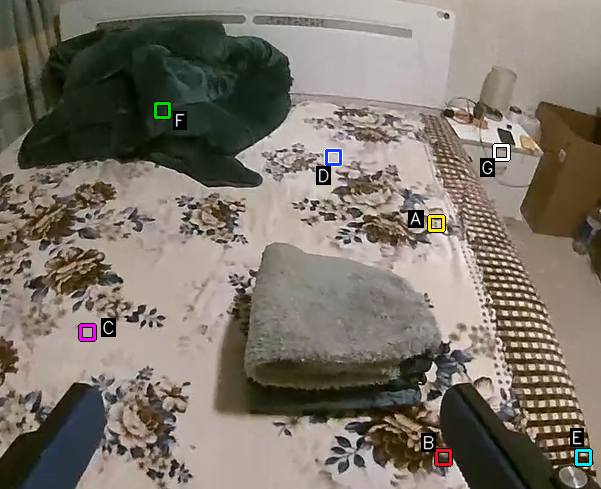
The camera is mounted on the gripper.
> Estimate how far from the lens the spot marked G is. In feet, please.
6.0
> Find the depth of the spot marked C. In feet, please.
2.7
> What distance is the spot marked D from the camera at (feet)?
4.9
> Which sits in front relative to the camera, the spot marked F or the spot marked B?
spot marked B
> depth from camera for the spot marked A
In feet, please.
4.0
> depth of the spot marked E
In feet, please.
2.2
